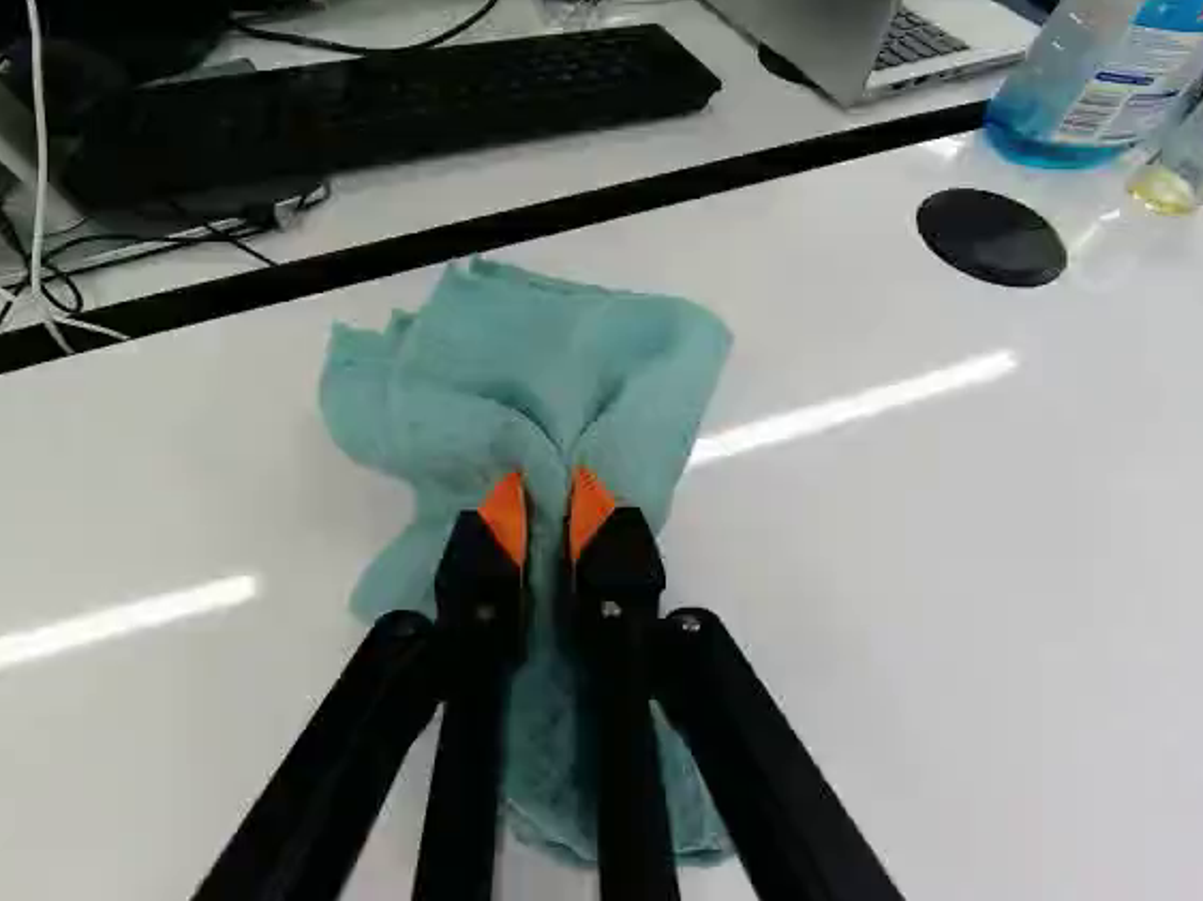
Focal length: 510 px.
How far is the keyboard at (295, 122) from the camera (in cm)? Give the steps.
Actual size ≈ 43.9 cm
Opposite edges: (65, 161), (694, 55)
Size in the image = √((694 - 65)² + (161 - 55)²) = 638 px
Distance = focal length × actual size / size in the image = 510 × 43.9 / 638 = 35.1 cm
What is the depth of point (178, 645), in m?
0.208
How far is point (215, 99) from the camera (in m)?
0.358
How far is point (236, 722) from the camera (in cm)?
19.5
